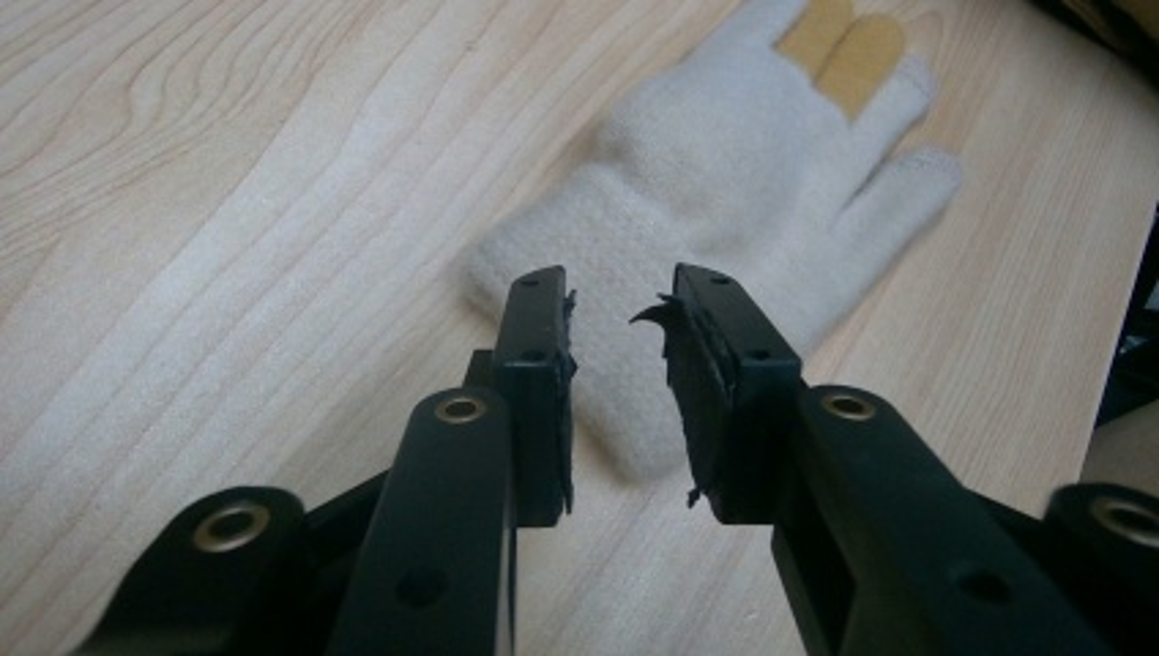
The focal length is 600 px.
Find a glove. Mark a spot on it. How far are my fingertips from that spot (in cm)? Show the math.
Where the fingertips would meet: pixel (605, 302), depth ≈ 10.8 cm
Glove: pixel (733, 181), depth ≈ 16.1 cm
Ahead = object depth − fingertip depth = 16.1 − 10.8 = 5.3 cm
Right of the fingertips ≈ 3.7 cm
Down from the fingertips ≈ -3.5 cm
Straight-line distance = √(ahead² + right² + down²) = √(5.3² + 3.7² + (-3.5)²) = 7.4 cm
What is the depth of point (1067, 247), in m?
0.224
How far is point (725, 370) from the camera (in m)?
0.082
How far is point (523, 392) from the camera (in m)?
0.080
